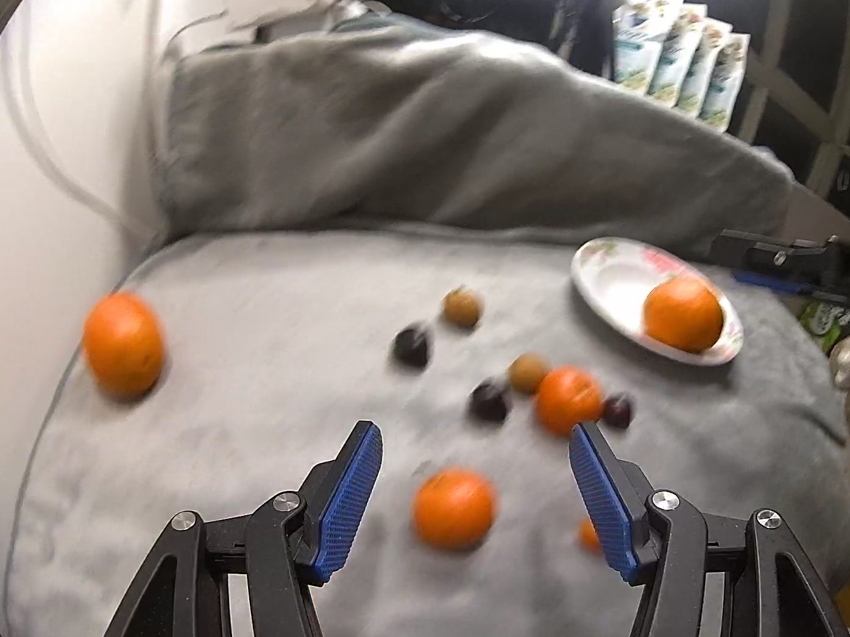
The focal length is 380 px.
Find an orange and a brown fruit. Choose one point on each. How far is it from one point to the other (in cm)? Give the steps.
Orange: pixel (681, 312), depth ≈ 24.8 cm
Brown fruit: pixel (525, 375), depth ≈ 22.8 cm
Difference in the image plane ≈ 12.8 cm
Depth difference = 24.8 - 22.8 = 2.0 cm
Total distance = sqrt(difference in the image plane^2 + depth difference^2) = sqrt(12.8^2 + 2.0^2) = 13.0 cm
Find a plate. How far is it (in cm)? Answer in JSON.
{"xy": [613, 273], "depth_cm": 35.4}
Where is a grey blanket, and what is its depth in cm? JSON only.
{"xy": [468, 130], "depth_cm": 31.5}
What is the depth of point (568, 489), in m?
0.185
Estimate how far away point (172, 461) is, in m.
0.145
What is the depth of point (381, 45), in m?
0.244
